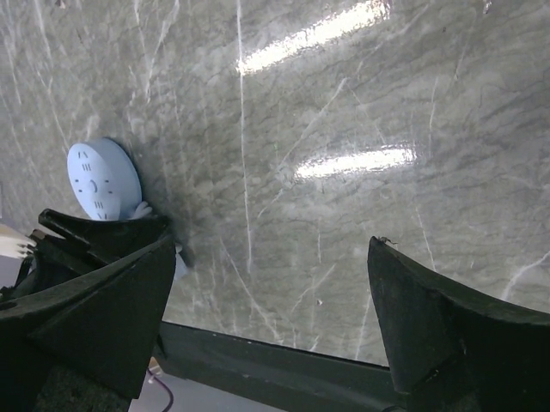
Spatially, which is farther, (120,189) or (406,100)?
(120,189)

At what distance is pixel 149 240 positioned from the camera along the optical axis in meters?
0.359

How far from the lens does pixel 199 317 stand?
464 mm

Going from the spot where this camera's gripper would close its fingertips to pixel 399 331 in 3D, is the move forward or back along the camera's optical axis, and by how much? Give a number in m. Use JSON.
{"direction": "back", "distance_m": 0.043}

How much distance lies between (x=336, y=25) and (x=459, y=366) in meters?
0.202

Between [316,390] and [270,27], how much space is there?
0.385 meters

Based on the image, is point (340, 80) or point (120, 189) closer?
point (340, 80)

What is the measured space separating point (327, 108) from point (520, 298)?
7.29 inches

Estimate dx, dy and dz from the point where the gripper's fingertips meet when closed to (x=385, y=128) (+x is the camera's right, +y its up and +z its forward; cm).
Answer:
(7.4, 6.9, 7.4)

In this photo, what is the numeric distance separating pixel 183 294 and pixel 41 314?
0.411m

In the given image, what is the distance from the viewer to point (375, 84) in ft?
0.701

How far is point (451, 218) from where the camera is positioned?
0.744 feet

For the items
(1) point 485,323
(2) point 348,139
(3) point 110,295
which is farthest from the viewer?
(2) point 348,139

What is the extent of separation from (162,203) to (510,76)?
1.113 ft

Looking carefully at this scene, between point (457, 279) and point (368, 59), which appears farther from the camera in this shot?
point (457, 279)

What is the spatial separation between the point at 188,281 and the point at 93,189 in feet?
0.526

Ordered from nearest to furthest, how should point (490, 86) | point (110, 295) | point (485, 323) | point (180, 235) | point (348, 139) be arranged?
point (485, 323) → point (110, 295) → point (490, 86) → point (348, 139) → point (180, 235)

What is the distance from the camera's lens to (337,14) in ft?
0.676

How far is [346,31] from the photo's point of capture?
0.208 meters

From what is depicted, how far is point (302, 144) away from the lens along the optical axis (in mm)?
260

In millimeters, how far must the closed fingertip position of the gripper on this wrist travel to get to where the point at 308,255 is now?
165

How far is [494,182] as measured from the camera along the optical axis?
0.669ft

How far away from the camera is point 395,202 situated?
24.2 centimetres

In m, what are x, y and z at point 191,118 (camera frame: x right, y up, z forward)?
(-0.082, 0.078, 0.306)

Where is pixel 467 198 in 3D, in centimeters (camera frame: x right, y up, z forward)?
(12.0, 0.4, 21.6)

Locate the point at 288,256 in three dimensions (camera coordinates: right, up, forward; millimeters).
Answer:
(6, -49, 322)

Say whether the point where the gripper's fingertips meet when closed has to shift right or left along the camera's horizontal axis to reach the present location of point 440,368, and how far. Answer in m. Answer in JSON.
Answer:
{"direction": "right", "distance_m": 0.043}
